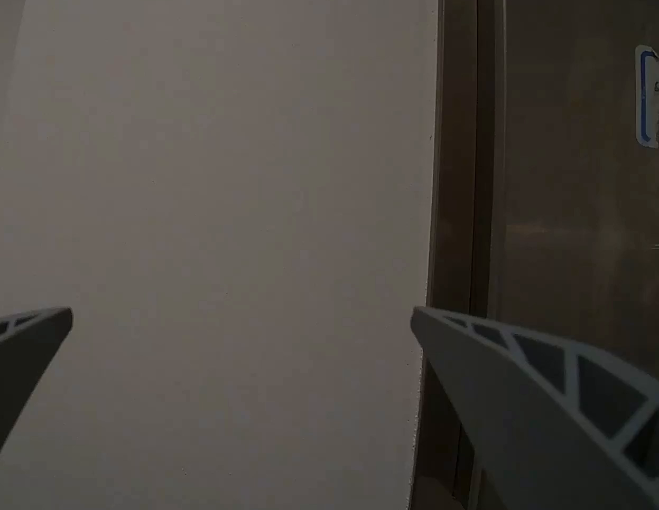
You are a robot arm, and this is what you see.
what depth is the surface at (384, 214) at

I'd say 0.320 m.

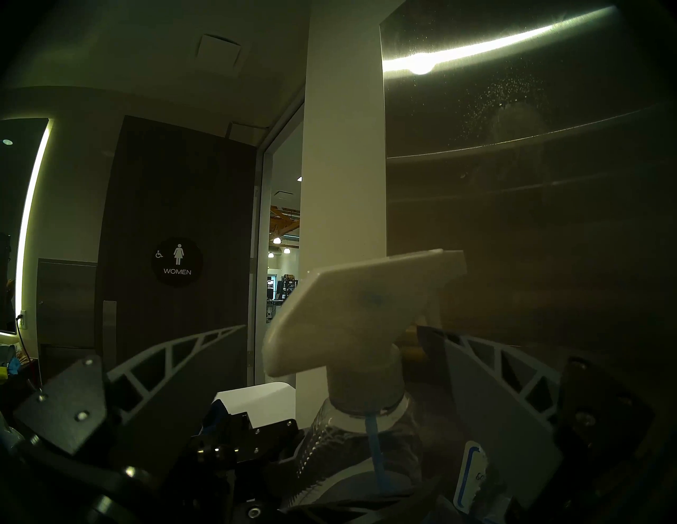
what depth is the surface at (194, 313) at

I'd say 1.530 m.

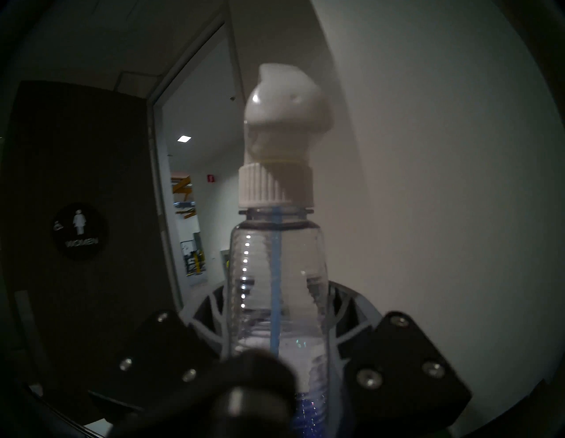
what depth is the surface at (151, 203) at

I'd say 1.303 m.

